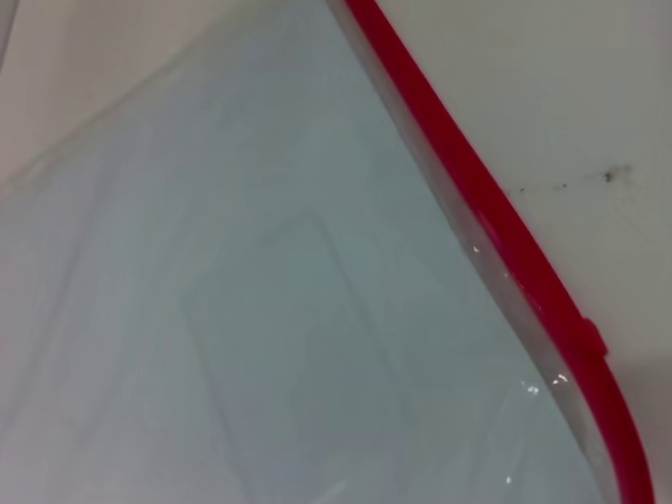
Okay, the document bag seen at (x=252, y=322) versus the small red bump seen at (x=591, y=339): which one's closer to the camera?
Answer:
the small red bump
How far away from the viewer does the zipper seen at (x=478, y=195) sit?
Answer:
about 10.2 inches
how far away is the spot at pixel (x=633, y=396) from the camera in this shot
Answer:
about 8.4 inches
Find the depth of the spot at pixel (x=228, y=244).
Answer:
about 11.9 inches
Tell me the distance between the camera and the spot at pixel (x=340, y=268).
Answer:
about 10.8 inches
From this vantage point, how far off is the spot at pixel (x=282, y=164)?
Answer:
about 12.0 inches
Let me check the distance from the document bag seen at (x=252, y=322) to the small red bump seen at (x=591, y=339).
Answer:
about 4.7 inches
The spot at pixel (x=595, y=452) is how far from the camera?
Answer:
about 8.4 inches
